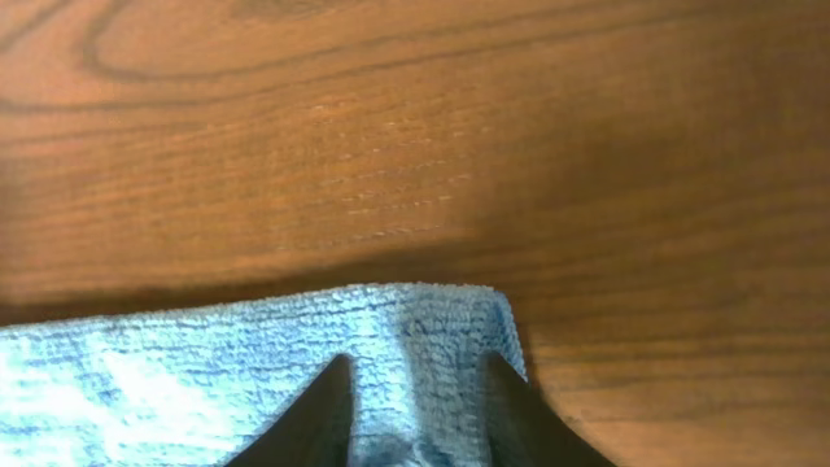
Seen from the hand camera, aiming at the cloth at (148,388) calls for a shift down.
The distance from the camera to the cloth is fifteen centimetres.
With the gripper as reference, the cloth sits to the left.
